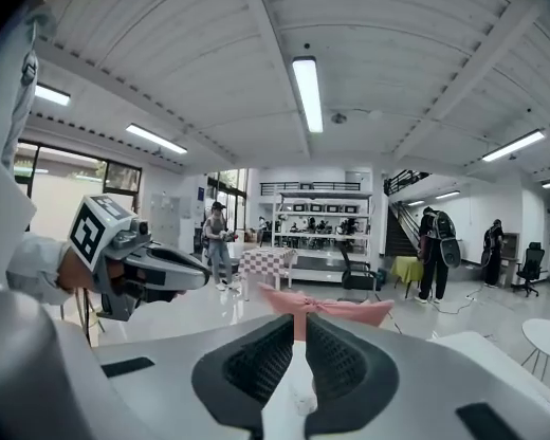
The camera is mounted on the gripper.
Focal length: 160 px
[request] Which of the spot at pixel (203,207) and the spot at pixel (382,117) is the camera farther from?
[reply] the spot at pixel (203,207)
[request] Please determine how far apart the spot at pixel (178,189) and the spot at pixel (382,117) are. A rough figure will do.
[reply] about 5.7 m
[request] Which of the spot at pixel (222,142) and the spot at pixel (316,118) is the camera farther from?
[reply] the spot at pixel (222,142)
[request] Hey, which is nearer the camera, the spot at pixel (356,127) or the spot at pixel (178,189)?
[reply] the spot at pixel (356,127)
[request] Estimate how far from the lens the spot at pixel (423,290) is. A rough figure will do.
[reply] about 1.9 m
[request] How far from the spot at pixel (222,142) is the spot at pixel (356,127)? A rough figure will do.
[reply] about 2.8 m
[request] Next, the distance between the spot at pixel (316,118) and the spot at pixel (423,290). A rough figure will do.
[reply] about 3.2 m
